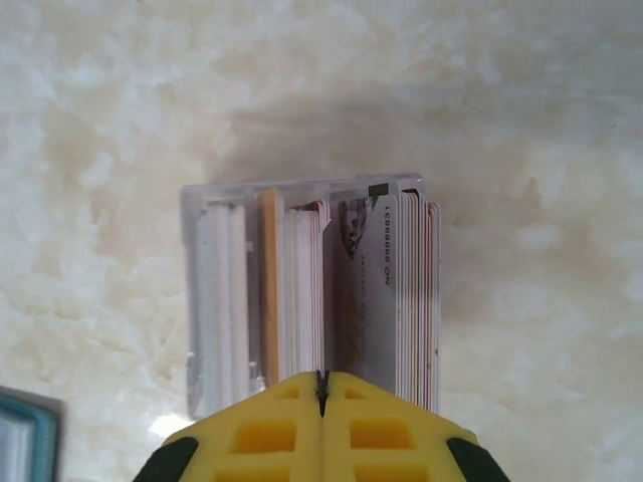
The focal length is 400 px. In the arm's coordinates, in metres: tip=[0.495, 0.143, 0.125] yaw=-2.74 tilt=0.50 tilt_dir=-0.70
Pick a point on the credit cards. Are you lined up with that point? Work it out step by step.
Credit cards: at (382, 281)
Spot straight below the gripper: (354, 345)
Error right in the image ~ 0.011 m
Error up in the image ~ 0.024 m
Image right, in the arm's axes = (cos(yaw), sin(yaw)) = (cos(-2.74), sin(-2.74)) = (-0.920, -0.391)
Image up, in the arm's axes = (-sin(yaw), cos(yaw)) = (0.391, -0.920)
Move = error right * image right + error up * image up = 0.011 * (-0.920, -0.391) + 0.024 * (0.391, -0.920) = (-0.001, -0.026) m
Goal = tip + move = (0.495, 0.143) + (-0.001, -0.026) = (0.494, 0.117) m
Length of the move = sqrt((-0.001)**2 + (-0.026)**2) = 0.026 m
Lined up (within 0.02 m)? 0.026 >= 0.02, so no
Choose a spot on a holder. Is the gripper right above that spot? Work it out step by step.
Holder: at (20, 442)
Spot straight below the gripper: (354, 345)
Error right in the image ~ -0.210 m
Error up in the image ~ -0.082 m
Image right, in the arm's axes = (cos(yaw), sin(yaw)) = (cos(-2.74), sin(-2.74)) = (-0.920, -0.391)
Image up, in the arm's axes = (-sin(yaw), cos(yaw)) = (0.391, -0.920)
Move = error right * image right + error up * image up = -0.210 * (-0.920, -0.391) + (-0.082) * (0.391, -0.920) = (0.161, 0.158) m
Goal = tip + move = (0.495, 0.143) + (0.161, 0.158) = (0.656, 0.301) m
Length of the move = sqrt(0.161**2 + 0.158**2) = 0.226 m
Lined up (within 0.02 m)? 0.226 >= 0.02, so no
